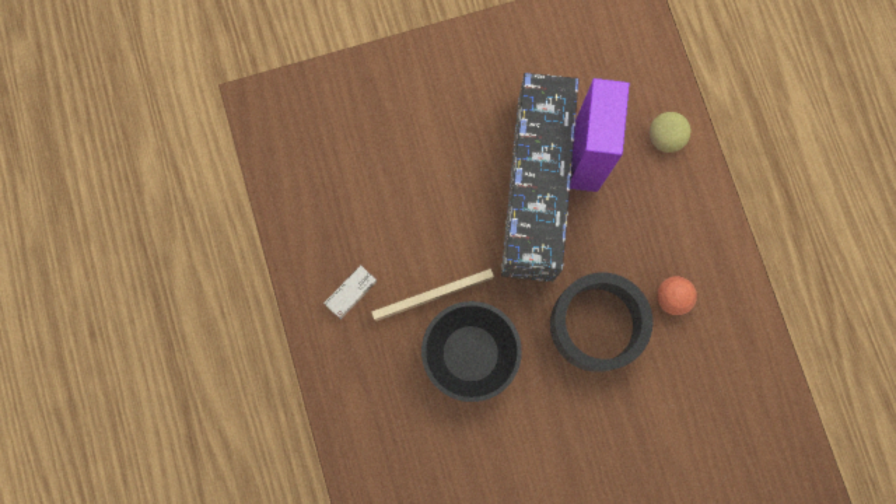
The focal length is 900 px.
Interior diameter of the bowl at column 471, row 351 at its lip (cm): 9.0
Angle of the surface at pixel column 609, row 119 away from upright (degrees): 90
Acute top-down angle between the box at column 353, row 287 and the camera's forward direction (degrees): 44
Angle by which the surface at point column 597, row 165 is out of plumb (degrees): 0
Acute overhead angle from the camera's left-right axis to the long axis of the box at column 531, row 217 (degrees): 84
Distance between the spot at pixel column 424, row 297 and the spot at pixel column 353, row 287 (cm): 7.5
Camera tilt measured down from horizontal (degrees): 80
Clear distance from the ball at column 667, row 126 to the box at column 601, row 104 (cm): 4.6
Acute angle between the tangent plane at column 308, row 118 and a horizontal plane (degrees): 0
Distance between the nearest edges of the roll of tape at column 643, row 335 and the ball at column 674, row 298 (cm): 1.7
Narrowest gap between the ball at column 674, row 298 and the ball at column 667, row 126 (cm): 13.3
